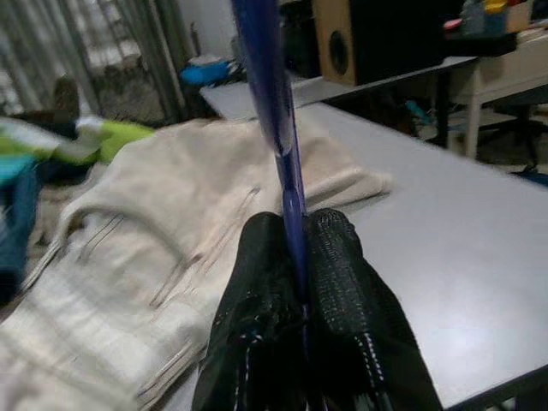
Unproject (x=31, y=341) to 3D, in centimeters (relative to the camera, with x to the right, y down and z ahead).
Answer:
(-18.3, 10.2, 25.5)

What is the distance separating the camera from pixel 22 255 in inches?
11.79

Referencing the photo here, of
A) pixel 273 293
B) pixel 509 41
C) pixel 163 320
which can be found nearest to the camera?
pixel 273 293

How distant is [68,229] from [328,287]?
294mm

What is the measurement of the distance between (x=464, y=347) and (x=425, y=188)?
20.9cm

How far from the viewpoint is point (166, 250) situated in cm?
29.7

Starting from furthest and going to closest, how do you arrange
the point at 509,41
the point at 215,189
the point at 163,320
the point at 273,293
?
the point at 509,41 > the point at 215,189 > the point at 163,320 > the point at 273,293

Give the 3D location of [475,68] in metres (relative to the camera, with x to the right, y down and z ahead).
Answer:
(0.554, -0.377, 0.964)

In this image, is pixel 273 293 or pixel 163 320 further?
pixel 163 320

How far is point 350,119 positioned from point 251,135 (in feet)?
1.125

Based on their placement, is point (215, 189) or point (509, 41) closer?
point (215, 189)

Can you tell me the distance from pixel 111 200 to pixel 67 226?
41 millimetres

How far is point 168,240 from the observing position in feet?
0.981

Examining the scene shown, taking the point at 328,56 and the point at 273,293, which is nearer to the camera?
the point at 273,293

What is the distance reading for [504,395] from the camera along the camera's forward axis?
0.192 m

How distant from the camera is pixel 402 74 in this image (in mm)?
931

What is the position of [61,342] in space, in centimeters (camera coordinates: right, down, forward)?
(-16.0, 10.2, 25.3)

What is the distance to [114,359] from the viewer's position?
0.207 m

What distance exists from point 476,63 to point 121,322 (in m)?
1.080

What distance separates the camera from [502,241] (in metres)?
0.290

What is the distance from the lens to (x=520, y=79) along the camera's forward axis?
102.8cm

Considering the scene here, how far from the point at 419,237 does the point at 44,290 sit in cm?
32.3

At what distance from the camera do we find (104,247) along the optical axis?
0.279 meters
